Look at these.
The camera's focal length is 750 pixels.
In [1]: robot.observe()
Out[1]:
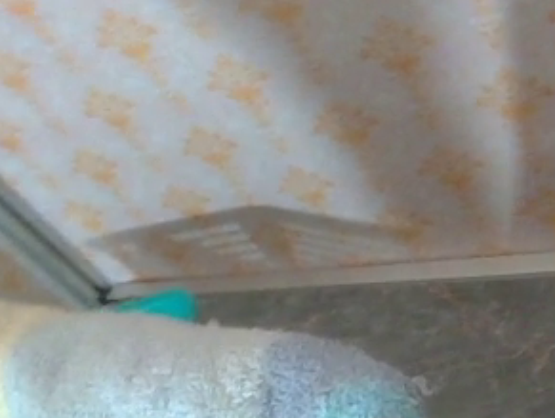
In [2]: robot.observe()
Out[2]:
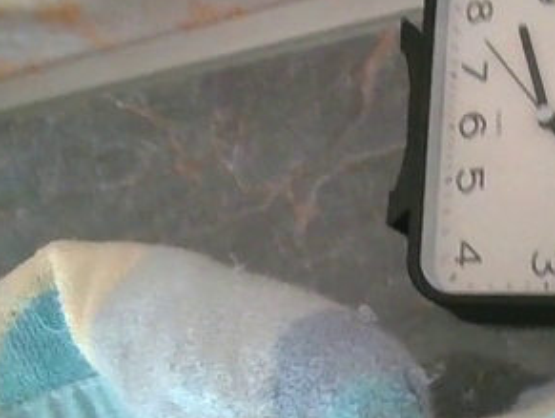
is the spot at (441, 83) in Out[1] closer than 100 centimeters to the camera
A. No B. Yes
B
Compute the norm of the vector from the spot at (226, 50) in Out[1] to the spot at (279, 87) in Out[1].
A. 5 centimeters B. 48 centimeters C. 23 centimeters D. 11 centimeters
A
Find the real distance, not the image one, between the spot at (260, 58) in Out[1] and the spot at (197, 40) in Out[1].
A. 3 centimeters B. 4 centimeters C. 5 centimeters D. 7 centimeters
C
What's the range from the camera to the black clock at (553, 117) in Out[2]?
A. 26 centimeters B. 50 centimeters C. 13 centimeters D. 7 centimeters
A
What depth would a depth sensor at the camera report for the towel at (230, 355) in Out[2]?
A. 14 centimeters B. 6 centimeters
A
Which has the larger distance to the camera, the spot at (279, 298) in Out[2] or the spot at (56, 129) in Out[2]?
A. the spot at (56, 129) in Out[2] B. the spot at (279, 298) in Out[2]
A
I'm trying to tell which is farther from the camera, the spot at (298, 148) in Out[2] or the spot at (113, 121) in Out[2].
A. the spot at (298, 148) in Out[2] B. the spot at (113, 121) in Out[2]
B
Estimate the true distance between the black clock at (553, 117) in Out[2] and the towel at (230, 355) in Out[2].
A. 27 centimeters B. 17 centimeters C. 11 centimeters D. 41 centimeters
B
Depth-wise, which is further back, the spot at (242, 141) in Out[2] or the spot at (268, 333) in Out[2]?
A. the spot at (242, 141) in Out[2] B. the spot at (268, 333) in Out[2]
A
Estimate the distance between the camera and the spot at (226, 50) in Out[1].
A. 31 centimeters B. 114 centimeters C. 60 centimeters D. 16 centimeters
C
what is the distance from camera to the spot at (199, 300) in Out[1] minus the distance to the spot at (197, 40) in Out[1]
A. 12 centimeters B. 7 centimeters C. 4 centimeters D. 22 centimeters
D
